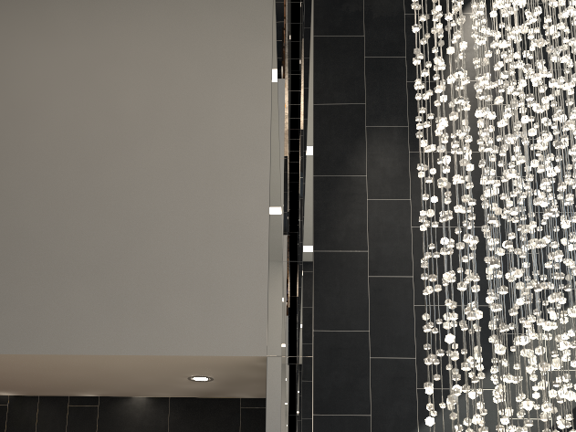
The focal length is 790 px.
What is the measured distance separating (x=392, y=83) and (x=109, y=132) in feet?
6.71

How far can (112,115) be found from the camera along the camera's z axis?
19.0 ft

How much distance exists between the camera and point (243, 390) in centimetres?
596

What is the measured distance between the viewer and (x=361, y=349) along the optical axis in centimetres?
505

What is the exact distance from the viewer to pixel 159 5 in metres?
6.19

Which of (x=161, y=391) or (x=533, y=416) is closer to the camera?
(x=533, y=416)

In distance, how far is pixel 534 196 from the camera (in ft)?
18.1

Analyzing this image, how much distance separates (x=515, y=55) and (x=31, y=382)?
399cm

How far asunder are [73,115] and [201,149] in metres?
0.97

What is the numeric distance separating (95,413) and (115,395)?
225 millimetres

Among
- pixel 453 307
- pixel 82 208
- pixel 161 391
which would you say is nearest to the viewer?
pixel 453 307

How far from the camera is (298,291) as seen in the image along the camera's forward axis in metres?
5.22

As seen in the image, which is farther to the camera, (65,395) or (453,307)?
(65,395)

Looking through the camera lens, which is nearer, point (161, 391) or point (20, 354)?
point (20, 354)

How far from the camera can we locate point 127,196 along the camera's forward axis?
5.53 meters

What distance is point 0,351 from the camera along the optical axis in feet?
16.6

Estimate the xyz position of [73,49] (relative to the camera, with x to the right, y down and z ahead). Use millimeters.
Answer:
(-1579, -1197, 6035)

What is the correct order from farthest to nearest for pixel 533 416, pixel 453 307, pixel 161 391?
pixel 161 391
pixel 533 416
pixel 453 307

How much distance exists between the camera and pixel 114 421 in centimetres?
612

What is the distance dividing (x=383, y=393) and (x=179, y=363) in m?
1.39

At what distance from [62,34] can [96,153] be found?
1.04 meters

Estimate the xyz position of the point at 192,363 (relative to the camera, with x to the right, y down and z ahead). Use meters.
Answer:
(-0.64, 0.98, 5.21)

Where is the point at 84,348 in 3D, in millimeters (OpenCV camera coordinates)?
(-1337, 860, 5061)
